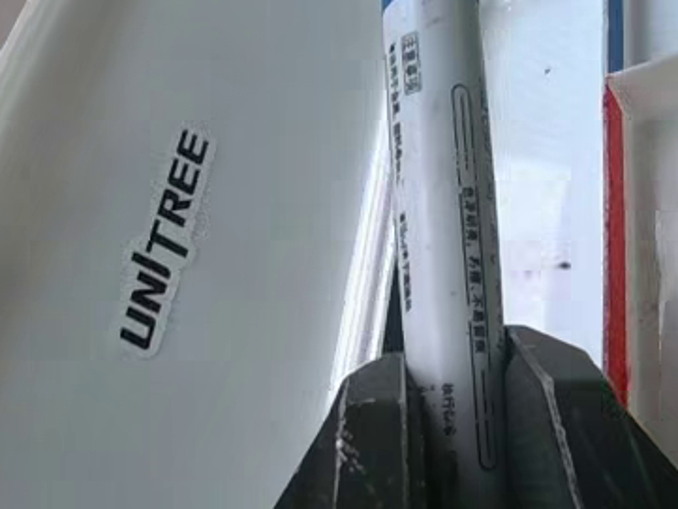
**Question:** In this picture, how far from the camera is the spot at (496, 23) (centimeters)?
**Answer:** 21.3

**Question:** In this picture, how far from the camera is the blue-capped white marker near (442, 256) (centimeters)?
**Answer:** 9.3

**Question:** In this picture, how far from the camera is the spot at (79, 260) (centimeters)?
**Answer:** 16.0

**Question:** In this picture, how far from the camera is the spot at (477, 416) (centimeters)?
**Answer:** 8.5

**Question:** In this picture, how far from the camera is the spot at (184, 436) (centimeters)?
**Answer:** 14.7

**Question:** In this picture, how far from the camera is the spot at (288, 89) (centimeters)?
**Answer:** 19.3

